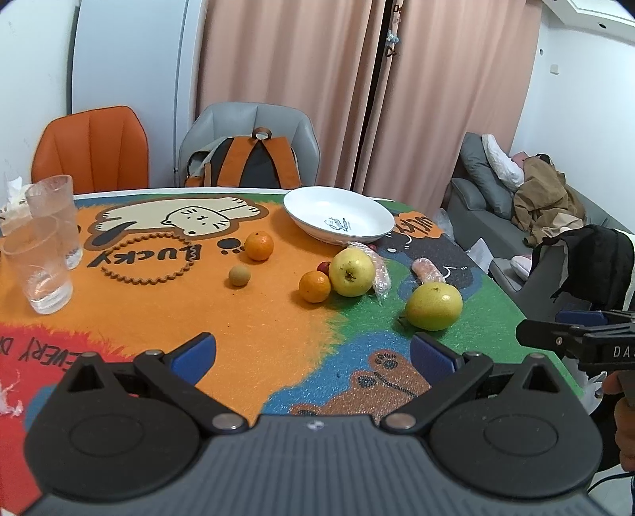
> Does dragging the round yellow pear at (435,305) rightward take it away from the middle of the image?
yes
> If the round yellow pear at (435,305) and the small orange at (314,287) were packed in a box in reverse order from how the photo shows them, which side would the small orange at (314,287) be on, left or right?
right
